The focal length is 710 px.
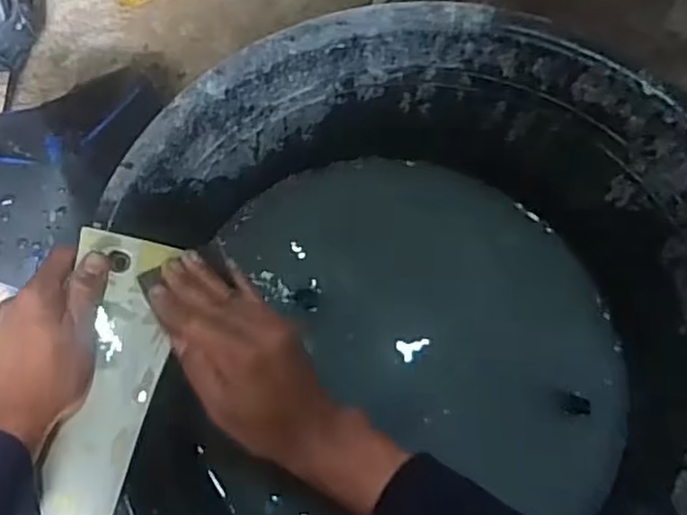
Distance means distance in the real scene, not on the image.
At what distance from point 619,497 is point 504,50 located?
13.35 inches

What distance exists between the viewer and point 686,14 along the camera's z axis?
79.0 cm

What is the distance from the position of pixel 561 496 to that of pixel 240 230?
32.0cm

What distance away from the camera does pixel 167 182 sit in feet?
1.687

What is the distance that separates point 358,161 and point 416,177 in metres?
0.054

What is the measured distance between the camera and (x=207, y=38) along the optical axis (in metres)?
0.731

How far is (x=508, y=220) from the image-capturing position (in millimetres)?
644

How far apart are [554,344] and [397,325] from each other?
0.417 feet

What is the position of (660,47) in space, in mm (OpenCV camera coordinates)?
(305, -210, 756)

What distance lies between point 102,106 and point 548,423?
0.468m

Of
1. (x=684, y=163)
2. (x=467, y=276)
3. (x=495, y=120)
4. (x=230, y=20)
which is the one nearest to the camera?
(x=684, y=163)

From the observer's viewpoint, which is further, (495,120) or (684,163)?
(495,120)

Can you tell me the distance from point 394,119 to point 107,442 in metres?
0.340

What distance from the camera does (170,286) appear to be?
471 millimetres

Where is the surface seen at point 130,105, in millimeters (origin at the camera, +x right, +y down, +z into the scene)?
(-203, -144, 638)

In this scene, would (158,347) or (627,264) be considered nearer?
(158,347)

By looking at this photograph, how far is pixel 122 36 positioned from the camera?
71.9 cm

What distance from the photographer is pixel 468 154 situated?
61.6 cm

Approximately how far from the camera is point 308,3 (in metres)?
0.752

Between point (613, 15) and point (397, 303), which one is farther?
point (613, 15)

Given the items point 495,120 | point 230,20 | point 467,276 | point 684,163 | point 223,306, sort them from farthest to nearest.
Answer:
point 230,20
point 467,276
point 495,120
point 684,163
point 223,306

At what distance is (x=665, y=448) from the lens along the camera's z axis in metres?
0.592

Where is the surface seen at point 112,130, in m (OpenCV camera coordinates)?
(-0.215, -0.117, 0.623)
